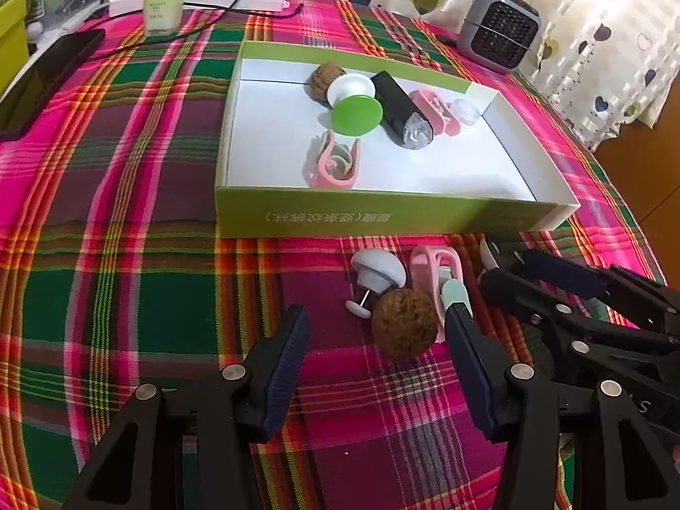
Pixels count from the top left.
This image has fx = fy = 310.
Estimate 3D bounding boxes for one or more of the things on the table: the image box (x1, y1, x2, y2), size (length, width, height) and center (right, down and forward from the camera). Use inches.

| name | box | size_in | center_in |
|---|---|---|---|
| white mushroom-shaped pin | [346, 248, 406, 319] | [1.0, 0.9, 0.9] | [0.6, 0.6, 5.4] |

